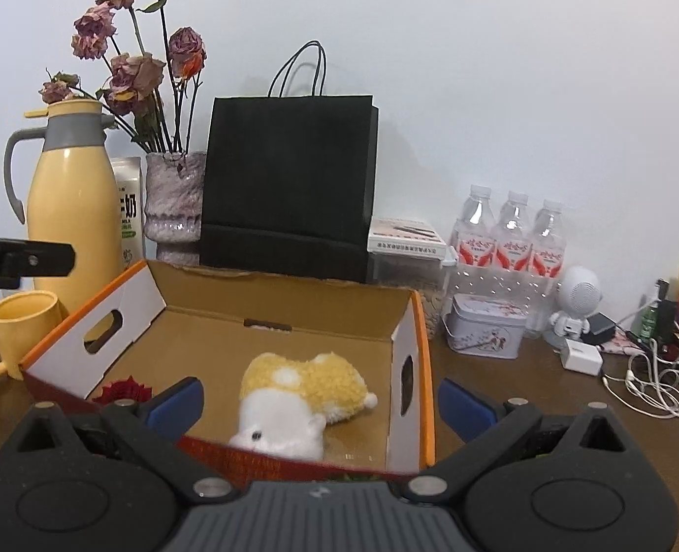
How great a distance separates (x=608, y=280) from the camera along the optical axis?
1.750ft

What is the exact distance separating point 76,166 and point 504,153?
2.000 feet

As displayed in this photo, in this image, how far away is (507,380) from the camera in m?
0.415

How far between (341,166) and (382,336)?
0.226 meters

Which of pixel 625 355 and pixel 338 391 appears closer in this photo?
pixel 338 391

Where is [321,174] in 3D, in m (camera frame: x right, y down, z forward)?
(-0.023, -0.137, 0.484)

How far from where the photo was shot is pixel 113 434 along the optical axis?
0.068 metres

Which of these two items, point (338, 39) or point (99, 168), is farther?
point (338, 39)

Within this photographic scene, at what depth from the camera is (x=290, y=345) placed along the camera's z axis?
1.307 feet

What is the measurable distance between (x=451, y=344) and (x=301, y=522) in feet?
1.560

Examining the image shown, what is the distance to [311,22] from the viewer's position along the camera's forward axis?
52.0cm

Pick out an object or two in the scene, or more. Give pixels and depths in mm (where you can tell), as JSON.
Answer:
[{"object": "yellow-and-white plush toy", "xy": [304, 395], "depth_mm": 257}, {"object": "yellow mug", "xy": [20, 330], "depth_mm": 275}, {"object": "tin", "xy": [486, 328], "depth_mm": 466}, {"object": "red rose", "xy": [124, 391]}, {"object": "open cardboard box", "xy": [274, 301], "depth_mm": 413}]

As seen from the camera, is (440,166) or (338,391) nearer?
(338,391)

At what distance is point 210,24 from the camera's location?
54.7 cm

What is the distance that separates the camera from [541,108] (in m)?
0.488

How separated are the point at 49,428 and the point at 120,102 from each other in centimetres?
51.8

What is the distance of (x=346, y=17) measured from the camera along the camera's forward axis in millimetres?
508

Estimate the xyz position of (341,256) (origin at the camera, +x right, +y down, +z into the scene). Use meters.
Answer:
(0.003, -0.027, 0.502)
